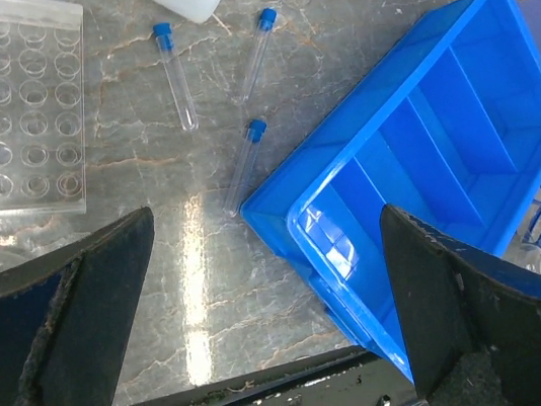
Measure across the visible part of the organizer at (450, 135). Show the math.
True size ≈ 20.7 cm
Edge pixels: (354, 89), (510, 238)
Size in the image = √((510 - 354)² + (238 - 89)²) = 216 px
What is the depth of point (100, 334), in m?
0.103
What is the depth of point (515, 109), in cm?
47.1
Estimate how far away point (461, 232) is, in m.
0.413
